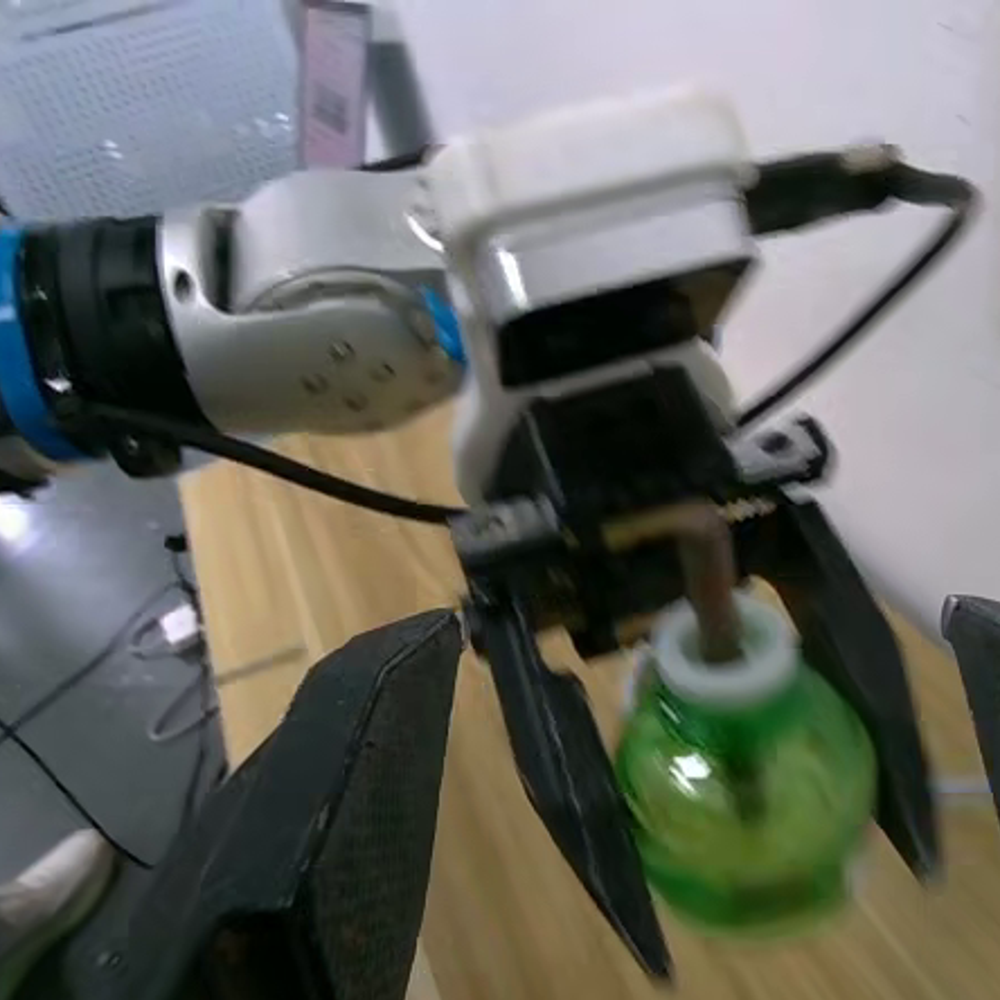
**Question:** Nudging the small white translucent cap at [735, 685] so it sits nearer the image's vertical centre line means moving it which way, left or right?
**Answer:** left

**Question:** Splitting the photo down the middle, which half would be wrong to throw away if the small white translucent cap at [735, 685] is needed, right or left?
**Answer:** right

